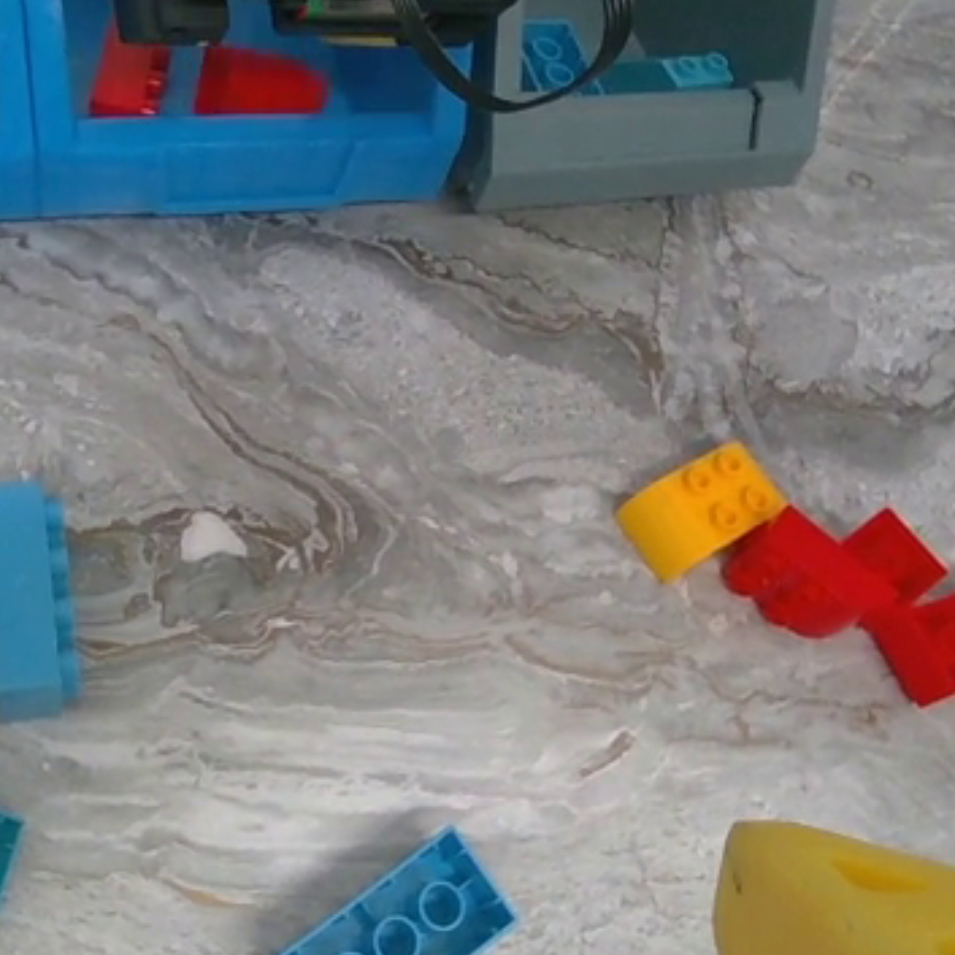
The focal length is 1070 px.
**Question:** How far is the glossy studded orange brick @ <704, 507> displaced sideways from the gripper fingers?
A) right by 0.13m
B) left by 0.13m
**Answer:** A)

**Question:** Camera-to-blue brick @ <434, 915> range?
A) 0.21m
B) 0.30m
**Answer:** B)

**Question:** Tell me which way, left or right, the TCP should go for the blue brick @ <434, 915>.
A) left
B) right
**Answer:** B)

**Question:** Relative to the gripper, is the small red plastic brick @ <945, 645> on the left?
A) No
B) Yes
**Answer:** A)

**Question:** How far must you still advance to be level with the small red plastic brick @ <945, 645>?
A) 0.24m
B) 0.50m
C) 0.06m
D) 0.12m
**Answer:** A)

**Question:** Camera-to-glossy studded orange brick @ <704, 507> range?
A) 0.38m
B) 0.74m
C) 1.45m
**Answer:** A)

**Question:** Need the vertical delta between the gripper's pointing axis and the blue brick @ <434, 915> in end-effector coordinates.
A) up by 0.17m
B) down by 0.17m
**Answer:** B)

